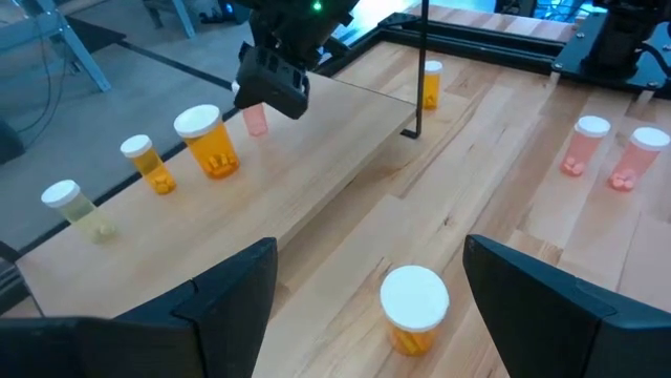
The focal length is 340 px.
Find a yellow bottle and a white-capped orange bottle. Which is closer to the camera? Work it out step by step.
Yellow bottle: pixel (64, 202), depth ≈ 28.4 cm
White-capped orange bottle: pixel (413, 308), depth ≈ 22.2 cm
Compare the depths: 22.2 < 28.4
Answer: white-capped orange bottle
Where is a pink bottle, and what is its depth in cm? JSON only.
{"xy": [255, 120], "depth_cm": 39.3}
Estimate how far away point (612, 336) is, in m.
0.054
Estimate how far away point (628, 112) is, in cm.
42.1
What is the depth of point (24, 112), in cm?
248.1
